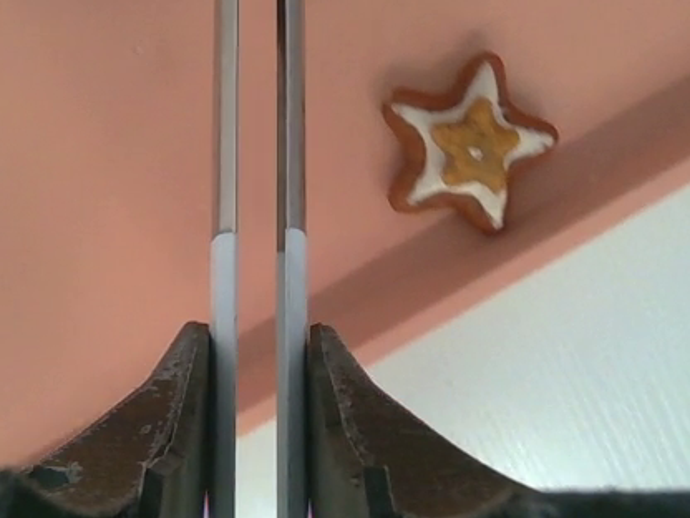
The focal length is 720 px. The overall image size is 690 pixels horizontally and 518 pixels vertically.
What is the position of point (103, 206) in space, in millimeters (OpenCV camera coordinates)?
(-76, -16, 219)

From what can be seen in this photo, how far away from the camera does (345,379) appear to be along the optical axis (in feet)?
0.365

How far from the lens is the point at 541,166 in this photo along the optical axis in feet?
0.743

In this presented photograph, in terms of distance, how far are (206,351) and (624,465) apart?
0.203m

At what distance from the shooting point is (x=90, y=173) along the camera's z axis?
216 millimetres

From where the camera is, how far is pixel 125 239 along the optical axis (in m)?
0.222

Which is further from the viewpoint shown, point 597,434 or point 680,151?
point 597,434

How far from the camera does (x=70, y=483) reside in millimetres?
69

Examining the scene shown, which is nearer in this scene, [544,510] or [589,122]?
[544,510]

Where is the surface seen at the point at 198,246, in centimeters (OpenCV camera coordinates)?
(-4.7, -0.4, 22.4)

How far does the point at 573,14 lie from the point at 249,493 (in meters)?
0.195

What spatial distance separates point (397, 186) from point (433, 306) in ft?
0.122

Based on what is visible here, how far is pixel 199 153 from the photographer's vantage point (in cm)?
21.8

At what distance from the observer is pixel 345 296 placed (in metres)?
0.229

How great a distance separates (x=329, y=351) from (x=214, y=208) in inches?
3.90

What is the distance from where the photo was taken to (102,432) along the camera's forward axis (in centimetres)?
8.9

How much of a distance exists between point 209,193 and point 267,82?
0.041 metres

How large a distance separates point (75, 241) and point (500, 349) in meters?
0.149

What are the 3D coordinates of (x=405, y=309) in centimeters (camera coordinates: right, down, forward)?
(1.8, 1.5, 21.9)

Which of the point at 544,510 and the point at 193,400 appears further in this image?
the point at 193,400

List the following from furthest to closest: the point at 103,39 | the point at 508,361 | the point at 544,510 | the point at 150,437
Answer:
the point at 508,361 > the point at 103,39 > the point at 150,437 > the point at 544,510

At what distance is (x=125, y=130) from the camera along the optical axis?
0.704 ft

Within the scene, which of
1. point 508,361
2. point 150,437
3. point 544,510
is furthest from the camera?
point 508,361
